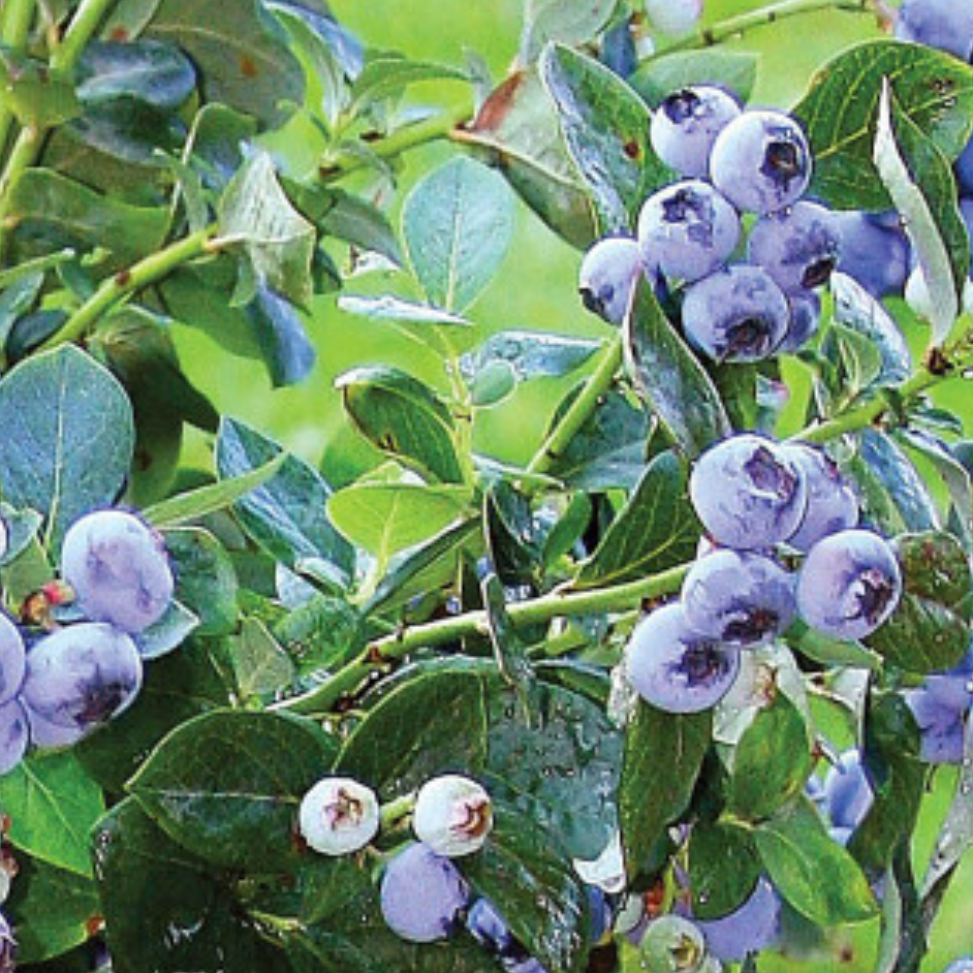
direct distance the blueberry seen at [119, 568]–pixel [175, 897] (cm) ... 6.1
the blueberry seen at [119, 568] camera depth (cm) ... 52.9
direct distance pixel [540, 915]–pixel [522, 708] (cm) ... 2.8
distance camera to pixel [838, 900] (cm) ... 60.8
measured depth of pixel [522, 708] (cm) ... 58.0
